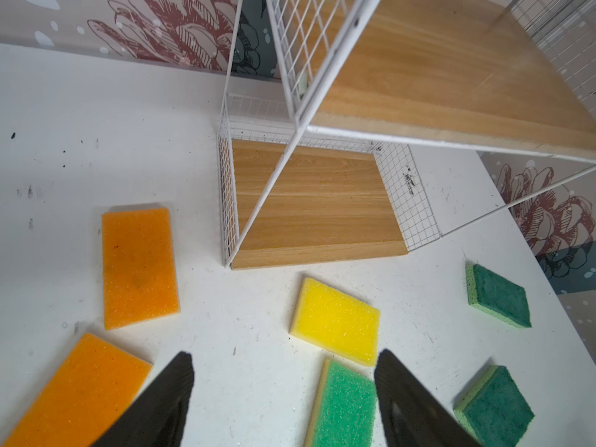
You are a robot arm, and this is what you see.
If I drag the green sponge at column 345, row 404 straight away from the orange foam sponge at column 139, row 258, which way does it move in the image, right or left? right
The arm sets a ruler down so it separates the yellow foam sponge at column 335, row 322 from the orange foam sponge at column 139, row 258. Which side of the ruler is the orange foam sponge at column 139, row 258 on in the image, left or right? left
